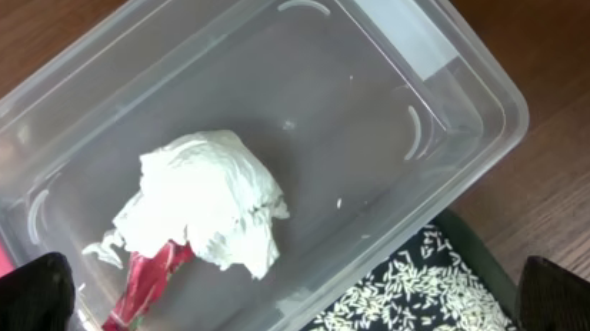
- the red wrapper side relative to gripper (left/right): Left.
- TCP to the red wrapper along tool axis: 15.7 centimeters.
